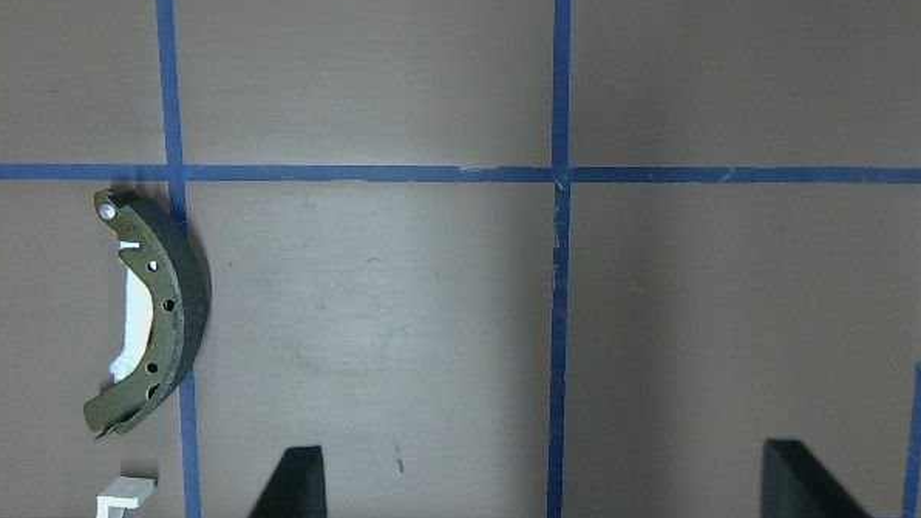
Measure the gap from the fingertips to the brake shoe @ <155, 320>. (Unit: centimeters) 35.3cm
